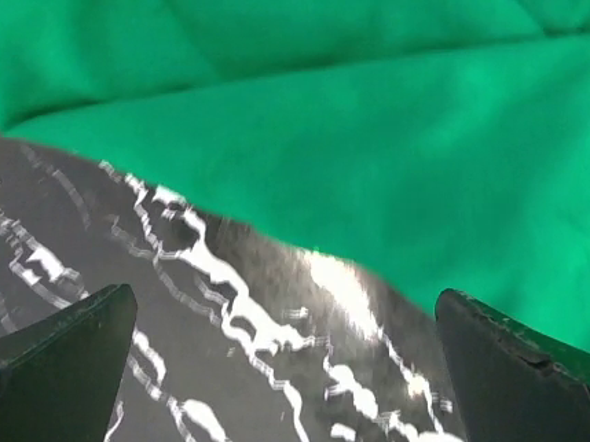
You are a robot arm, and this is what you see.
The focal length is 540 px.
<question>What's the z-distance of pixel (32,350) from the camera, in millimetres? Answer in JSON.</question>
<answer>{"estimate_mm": 93}</answer>
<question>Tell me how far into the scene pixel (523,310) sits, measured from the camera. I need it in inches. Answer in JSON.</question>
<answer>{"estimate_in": 6.2}</answer>
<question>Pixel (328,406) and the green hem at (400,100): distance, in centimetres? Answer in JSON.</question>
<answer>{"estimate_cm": 14.2}</answer>
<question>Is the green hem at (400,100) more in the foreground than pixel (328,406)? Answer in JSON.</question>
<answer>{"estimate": true}</answer>
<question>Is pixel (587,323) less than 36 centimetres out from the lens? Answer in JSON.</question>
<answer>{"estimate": true}</answer>
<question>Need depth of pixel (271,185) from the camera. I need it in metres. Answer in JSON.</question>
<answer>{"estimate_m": 0.180}</answer>
